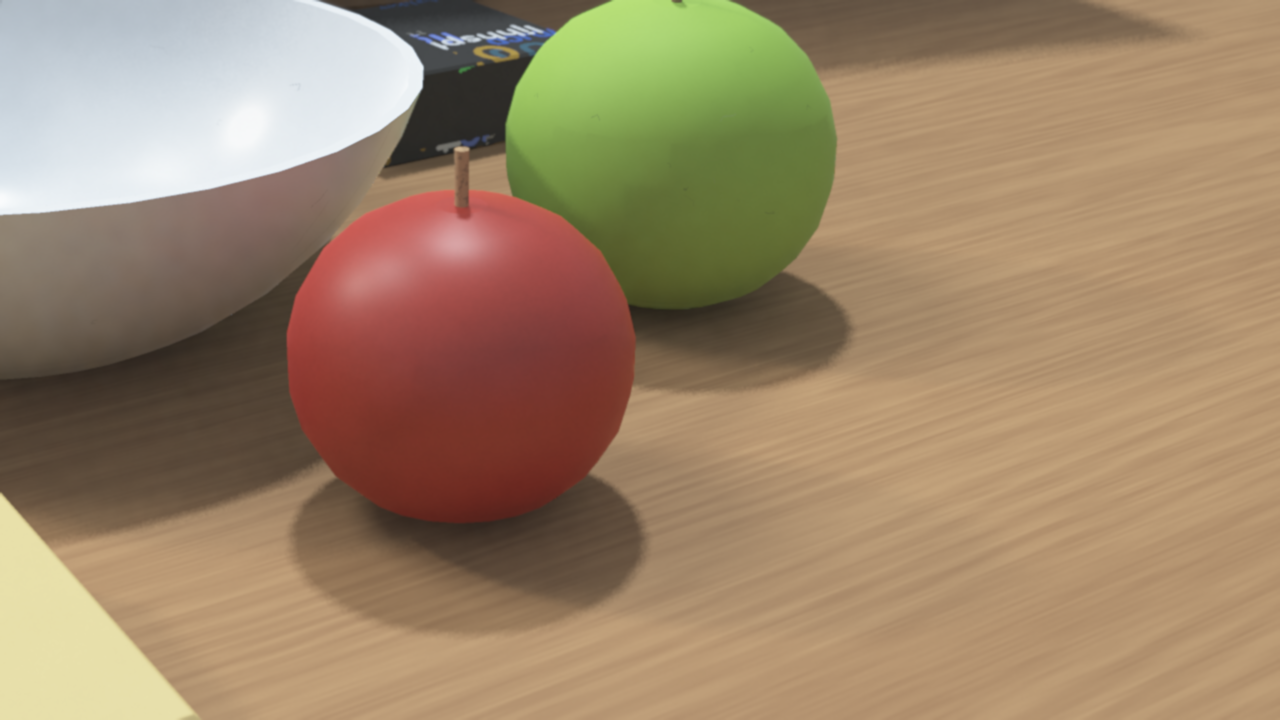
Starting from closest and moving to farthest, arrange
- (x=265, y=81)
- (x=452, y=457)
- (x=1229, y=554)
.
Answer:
1. (x=452, y=457)
2. (x=1229, y=554)
3. (x=265, y=81)

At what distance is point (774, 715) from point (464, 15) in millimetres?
329

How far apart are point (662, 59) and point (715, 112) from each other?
1.6cm

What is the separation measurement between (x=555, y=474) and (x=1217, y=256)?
0.225 m

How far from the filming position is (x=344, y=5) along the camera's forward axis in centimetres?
70.0

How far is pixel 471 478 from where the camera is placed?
355 mm

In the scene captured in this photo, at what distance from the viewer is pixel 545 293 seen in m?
0.353

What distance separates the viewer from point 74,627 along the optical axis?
0.950ft

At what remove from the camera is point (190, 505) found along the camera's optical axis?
1.255 ft

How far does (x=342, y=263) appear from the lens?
0.359 m

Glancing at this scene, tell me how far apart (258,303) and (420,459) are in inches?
5.15

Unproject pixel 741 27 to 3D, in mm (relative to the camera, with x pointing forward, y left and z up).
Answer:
(449, -22, 71)

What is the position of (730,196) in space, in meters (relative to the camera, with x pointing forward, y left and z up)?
(0.438, -0.019, 0.034)

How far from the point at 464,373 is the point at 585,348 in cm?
2.2

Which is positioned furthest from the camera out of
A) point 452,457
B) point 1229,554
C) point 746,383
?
point 746,383

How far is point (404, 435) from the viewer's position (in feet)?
1.149

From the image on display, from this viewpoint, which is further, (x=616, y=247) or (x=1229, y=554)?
(x=616, y=247)

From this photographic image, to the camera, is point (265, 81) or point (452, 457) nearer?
point (452, 457)

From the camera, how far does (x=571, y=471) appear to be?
1.197 ft

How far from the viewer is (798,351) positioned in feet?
1.495

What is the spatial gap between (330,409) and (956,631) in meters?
0.111

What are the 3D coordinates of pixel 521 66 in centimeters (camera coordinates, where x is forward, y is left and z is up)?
(57.4, 3.2, 8.0)

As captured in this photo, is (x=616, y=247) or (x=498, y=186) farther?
(x=498, y=186)
